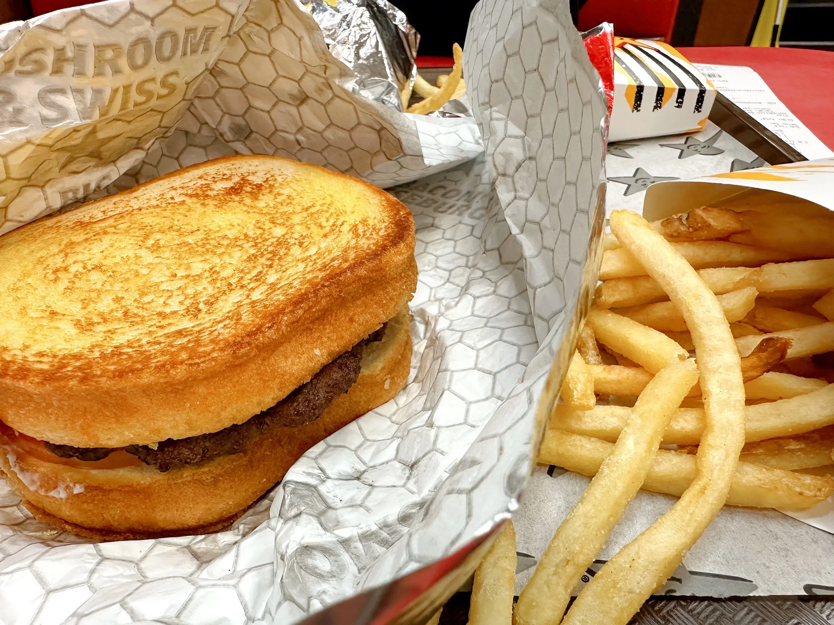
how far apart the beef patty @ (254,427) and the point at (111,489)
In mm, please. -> ~42 mm
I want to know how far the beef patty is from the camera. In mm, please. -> ~217 mm
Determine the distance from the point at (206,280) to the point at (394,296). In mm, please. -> ~55 mm
